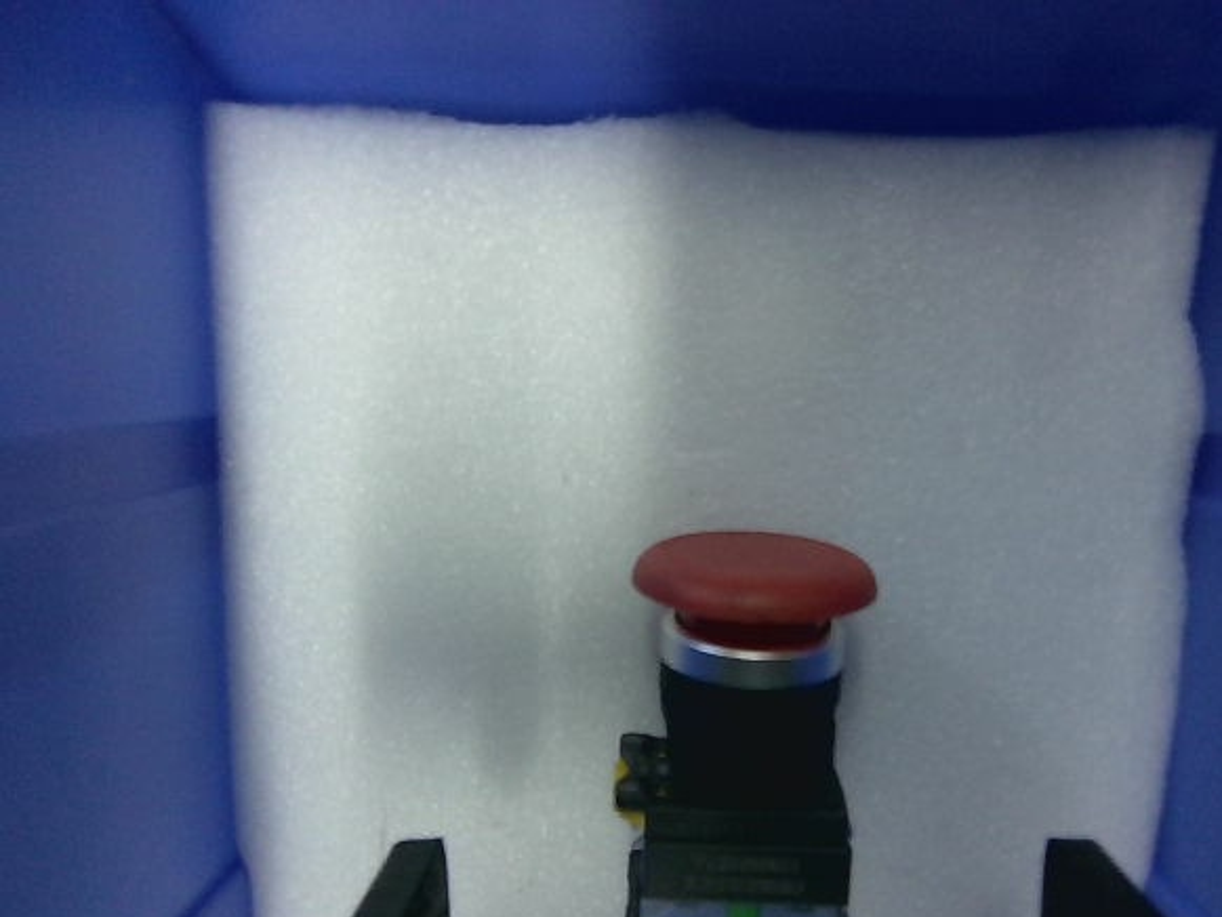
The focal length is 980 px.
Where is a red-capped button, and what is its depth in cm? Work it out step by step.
Position in the image: (749, 589)
Opposite edges: (640, 589), (876, 589)
Span in pixels = 876 - 640 = 236 px
Physical span ~ 3.6 cm
Distance from the camera = focal length * physical span / span in pixels = 980 * 3.6 / 236 = 14.9 cm
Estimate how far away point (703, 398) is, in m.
0.17
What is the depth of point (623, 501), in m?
0.17
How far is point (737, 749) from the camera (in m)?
0.15
